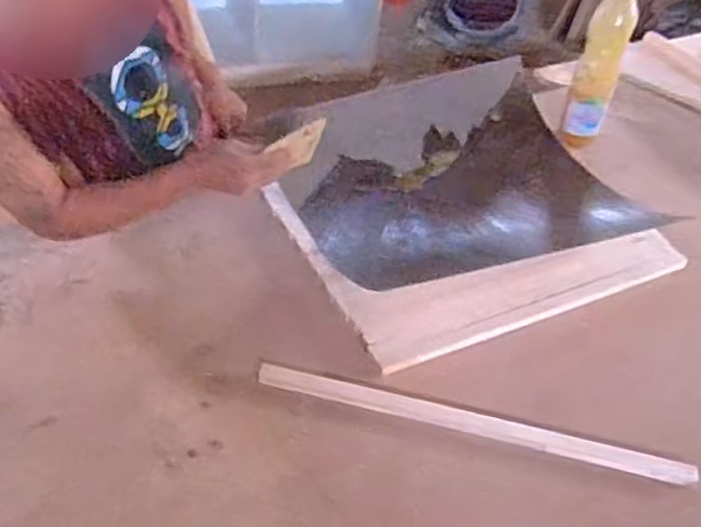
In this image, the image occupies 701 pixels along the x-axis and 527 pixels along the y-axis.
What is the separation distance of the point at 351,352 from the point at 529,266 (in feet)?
1.068

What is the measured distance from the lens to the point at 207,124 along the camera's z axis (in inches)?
47.04

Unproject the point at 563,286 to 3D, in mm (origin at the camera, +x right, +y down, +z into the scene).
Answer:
(322, 37, 1085)

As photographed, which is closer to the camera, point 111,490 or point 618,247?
point 111,490

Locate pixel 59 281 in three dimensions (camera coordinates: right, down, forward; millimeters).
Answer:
(-452, 29, 1071)

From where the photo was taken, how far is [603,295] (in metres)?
1.066

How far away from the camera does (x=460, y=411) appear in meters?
0.912

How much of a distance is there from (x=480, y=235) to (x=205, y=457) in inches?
22.27

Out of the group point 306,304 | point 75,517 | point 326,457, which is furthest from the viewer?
point 306,304

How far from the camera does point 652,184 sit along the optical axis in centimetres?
133.1

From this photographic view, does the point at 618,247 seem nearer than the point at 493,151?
Yes

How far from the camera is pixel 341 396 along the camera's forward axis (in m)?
0.954

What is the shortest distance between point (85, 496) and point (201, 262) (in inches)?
16.25

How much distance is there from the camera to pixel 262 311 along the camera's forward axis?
105.1 centimetres

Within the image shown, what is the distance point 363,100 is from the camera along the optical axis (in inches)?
54.23

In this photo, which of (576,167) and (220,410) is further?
(576,167)

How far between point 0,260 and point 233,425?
47.6 centimetres

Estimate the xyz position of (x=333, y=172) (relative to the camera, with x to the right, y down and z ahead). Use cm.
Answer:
(-3.1, -15.6, 125.8)

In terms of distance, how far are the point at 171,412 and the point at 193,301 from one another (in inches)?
7.82

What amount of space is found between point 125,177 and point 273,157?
229mm

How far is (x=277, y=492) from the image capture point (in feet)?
2.817

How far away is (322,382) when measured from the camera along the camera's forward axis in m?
0.971

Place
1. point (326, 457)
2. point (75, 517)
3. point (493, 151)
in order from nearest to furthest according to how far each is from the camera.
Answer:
point (75, 517), point (326, 457), point (493, 151)
